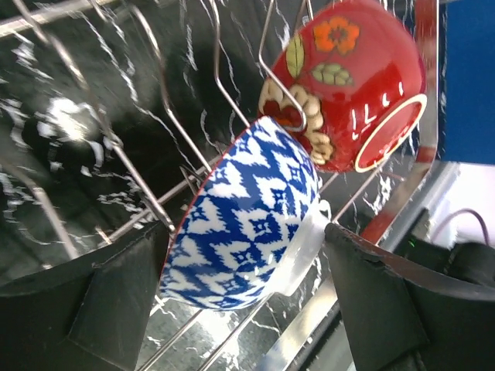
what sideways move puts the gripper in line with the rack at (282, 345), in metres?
right 0.022 m
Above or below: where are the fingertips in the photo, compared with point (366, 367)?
above
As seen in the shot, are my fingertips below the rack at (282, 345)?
nope
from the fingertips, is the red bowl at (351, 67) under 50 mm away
nope
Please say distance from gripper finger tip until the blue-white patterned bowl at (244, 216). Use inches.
1.1 in
